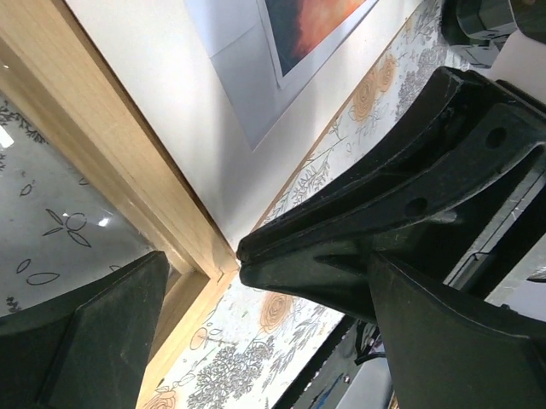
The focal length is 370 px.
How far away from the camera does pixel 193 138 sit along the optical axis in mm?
150

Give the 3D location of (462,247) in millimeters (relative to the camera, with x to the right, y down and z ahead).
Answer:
(69, 16, 133)

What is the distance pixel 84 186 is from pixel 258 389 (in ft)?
0.71

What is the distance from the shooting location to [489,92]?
0.14 m

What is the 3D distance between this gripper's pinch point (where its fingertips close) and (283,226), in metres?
0.02

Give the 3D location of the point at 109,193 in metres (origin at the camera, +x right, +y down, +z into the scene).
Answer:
(-0.057, -0.004, 0.127)

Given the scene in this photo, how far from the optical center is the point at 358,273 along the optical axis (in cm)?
15.4

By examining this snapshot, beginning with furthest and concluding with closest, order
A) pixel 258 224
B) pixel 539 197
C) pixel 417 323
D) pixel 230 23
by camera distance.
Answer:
pixel 258 224
pixel 230 23
pixel 539 197
pixel 417 323

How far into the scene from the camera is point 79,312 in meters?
0.08

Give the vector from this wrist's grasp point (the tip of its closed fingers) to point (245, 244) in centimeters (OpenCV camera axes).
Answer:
(-1.1, -0.2, 1.7)

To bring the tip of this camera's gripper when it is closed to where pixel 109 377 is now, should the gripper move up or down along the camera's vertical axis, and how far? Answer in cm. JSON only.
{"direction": "down", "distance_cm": 2.4}

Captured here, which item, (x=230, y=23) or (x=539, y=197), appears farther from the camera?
(x=230, y=23)

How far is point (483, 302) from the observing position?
0.296ft

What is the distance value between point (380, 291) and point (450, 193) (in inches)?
1.64

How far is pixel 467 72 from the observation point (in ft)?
0.48

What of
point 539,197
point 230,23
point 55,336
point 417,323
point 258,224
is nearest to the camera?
point 55,336

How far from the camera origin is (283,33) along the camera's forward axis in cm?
17.8

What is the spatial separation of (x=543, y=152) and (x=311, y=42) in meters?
0.13

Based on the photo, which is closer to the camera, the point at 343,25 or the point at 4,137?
the point at 4,137

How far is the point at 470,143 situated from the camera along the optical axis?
4.88 inches

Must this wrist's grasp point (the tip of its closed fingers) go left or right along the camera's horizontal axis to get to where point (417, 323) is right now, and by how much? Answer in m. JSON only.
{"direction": "right", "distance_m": 0.041}

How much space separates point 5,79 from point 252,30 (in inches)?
4.00

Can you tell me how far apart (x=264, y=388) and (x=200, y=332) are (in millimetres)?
117

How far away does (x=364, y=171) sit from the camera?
15.7 centimetres

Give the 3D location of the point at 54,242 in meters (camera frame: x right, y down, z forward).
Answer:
(-0.072, 0.012, 0.119)

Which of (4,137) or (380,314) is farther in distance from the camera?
(380,314)

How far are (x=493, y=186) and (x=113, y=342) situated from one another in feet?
0.42
